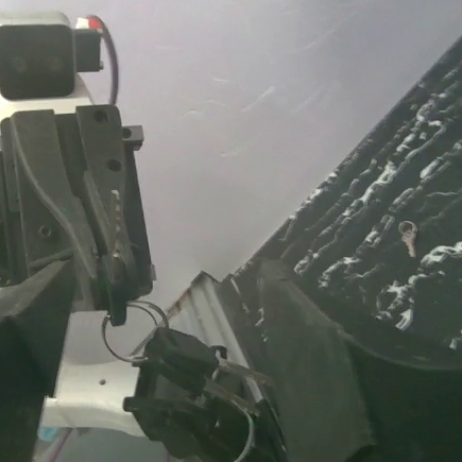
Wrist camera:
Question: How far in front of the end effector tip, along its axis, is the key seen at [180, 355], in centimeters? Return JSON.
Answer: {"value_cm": 10.0}

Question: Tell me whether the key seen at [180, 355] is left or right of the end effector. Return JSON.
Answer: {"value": "right"}

